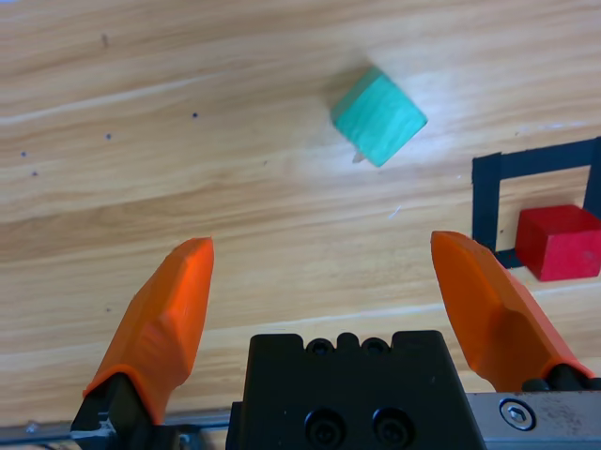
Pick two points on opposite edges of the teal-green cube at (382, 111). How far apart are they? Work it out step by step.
Physical size ≈ 4.0 cm
Opposite edges: (351, 142), (403, 92)
Apparent size = sqrt((403 - 351)^2 + (142 - 92)^2) = 72 px
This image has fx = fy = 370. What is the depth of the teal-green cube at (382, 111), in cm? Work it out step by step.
Depth = focal length * physical size / apparent size = 370 * 4.0 / 72 = 20.6 cm
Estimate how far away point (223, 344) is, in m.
0.358
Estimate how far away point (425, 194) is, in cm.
27.7
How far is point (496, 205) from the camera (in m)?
0.279
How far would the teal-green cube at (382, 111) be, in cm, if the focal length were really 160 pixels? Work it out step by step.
Depth = focal length * physical size / apparent size = 160 * 4.0 / 72 = 8.9 cm
